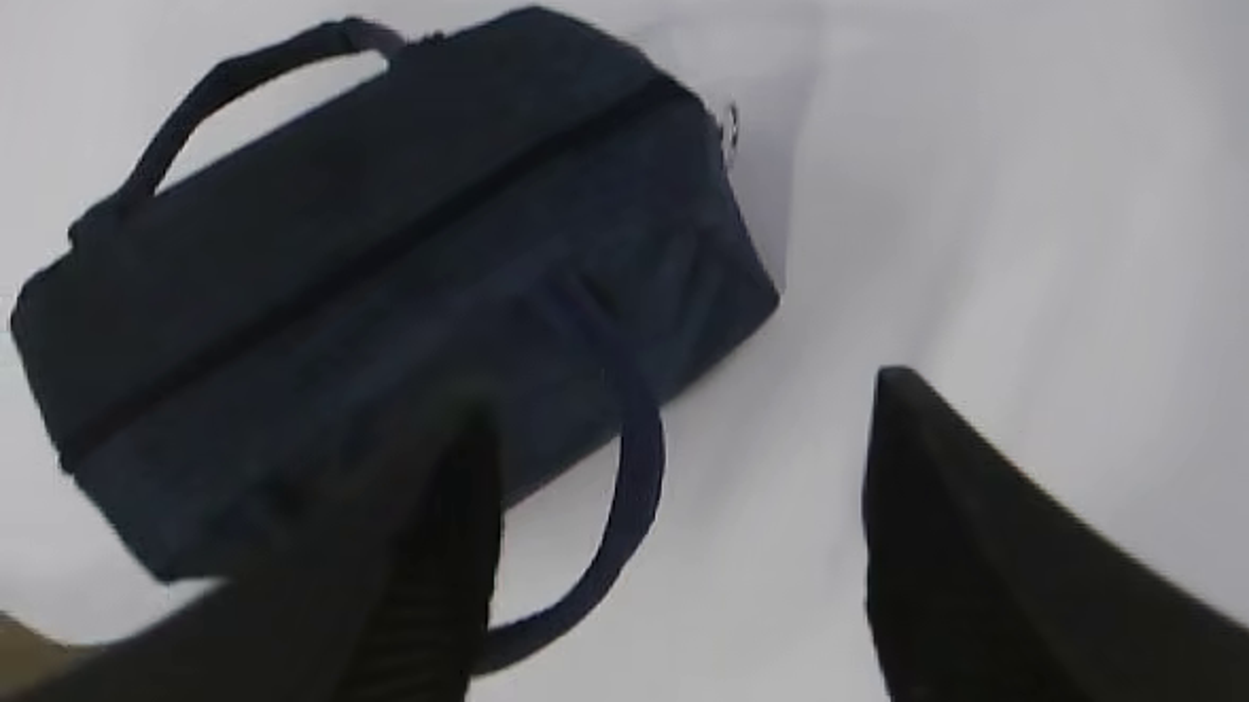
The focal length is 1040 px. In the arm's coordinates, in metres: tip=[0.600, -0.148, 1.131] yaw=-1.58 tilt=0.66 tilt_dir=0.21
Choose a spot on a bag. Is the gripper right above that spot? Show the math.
Bag: pixel (406, 287)
Where the gripper would land: (792, 448)
Gap right in the picture: about -0.112 m
Gap up in the picture: about 0.051 m
Picture right, in the arm's axes = (cos(yaw), sin(yaw)) = (cos(-1.58), sin(-1.58)) = (-0.009, -1.000)
Picture up, in the arm's axes = (-sin(yaw), cos(yaw)) = (1.000, -0.009)
Move = gap right * picture right + gap up * picture up = -0.112 * (-0.009, -1.000) + 0.051 * (1.000, -0.009) = (0.052, 0.112) m
Goal = tip + move = (0.600, -0.148) + (0.052, 0.112) = (0.652, -0.036) m
Distance to move = sqrt(0.052^2 + 0.112^2) = 0.123 m
Lined up (within 0.02 m)? 0.123 >= 0.02, so no
